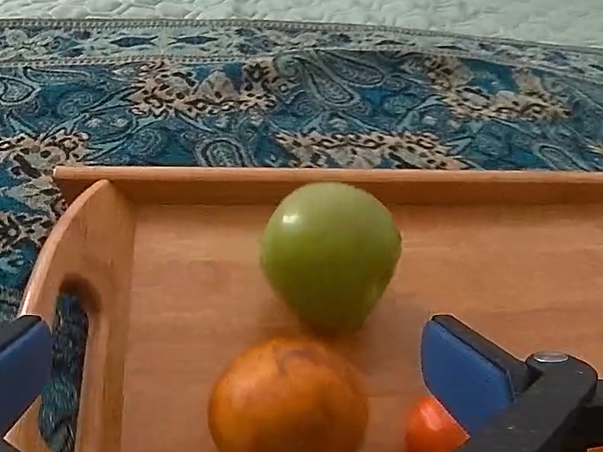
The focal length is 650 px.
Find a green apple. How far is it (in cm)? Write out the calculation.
Location: (328, 256)
Edge pixels: (289, 311), (368, 192)
Size in the image = √((368 - 289)² + (311 - 192)²) = 143 px
Real size ≈ 5.9 cm
Depth = focal length · real size / size in the image = 650 · 5.9 / 143 = 26.8 cm
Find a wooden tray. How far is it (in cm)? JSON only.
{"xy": [503, 260], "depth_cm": 31.3}
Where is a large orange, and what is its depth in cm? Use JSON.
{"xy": [288, 412], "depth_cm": 18.4}
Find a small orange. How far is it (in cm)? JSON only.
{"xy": [430, 429], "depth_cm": 20.1}
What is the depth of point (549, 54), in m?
0.578
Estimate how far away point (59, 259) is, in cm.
25.4
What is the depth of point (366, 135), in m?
0.422
